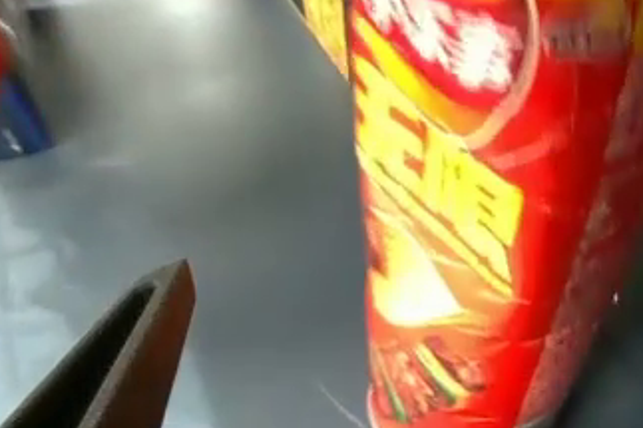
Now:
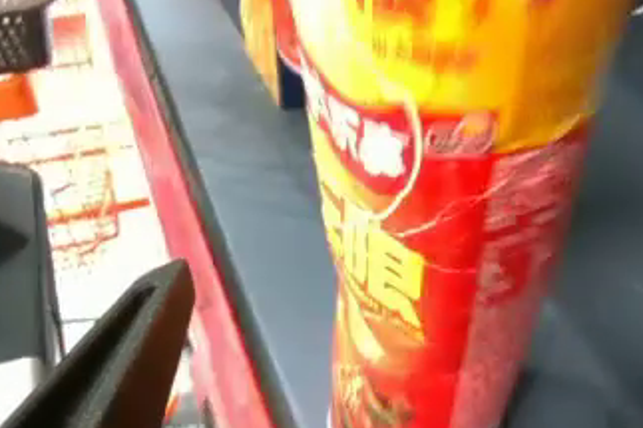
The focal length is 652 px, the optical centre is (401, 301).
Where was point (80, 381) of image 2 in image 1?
on the gripper
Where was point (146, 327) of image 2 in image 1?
on the gripper
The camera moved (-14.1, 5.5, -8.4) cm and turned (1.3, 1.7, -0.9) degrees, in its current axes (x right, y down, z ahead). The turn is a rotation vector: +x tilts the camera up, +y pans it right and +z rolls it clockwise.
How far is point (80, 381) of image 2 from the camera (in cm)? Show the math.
Same point in image 1: it moves with the camera, so can't triangulate
Depth by eye ≈ 9.0 cm
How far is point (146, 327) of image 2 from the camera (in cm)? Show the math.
Same point in image 1: it moves with the camera, so can't triangulate
Depth by eye ≈ 9.9 cm
